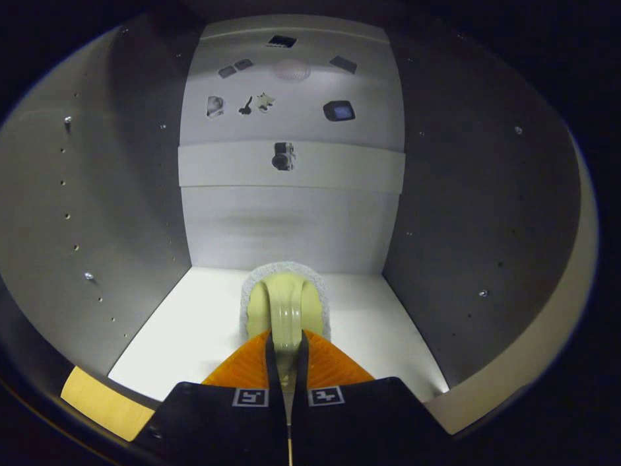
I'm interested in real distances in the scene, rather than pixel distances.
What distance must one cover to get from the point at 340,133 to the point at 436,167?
15.0 cm

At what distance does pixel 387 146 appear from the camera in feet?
0.99

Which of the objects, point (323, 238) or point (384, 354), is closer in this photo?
point (384, 354)

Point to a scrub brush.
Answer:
[286, 305]

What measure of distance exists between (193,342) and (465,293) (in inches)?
12.10

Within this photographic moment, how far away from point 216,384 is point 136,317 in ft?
0.68

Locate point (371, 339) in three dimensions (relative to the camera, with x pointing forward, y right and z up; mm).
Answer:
(239, 82, -155)

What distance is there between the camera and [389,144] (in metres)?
0.30

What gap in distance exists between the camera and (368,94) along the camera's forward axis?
0.881 ft

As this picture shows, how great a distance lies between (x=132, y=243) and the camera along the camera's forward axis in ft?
0.61

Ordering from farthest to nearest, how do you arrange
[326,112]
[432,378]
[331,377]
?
[326,112] > [432,378] > [331,377]

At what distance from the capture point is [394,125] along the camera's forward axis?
28.9 cm

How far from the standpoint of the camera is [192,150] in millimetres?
278

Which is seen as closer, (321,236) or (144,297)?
(144,297)

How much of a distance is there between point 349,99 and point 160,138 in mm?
285

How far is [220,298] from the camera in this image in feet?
0.92

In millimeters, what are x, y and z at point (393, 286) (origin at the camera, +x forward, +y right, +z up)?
(343, 145, -104)

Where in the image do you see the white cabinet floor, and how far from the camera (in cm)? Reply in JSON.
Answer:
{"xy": [189, 331], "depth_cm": 20.5}

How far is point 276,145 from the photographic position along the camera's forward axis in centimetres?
29.2
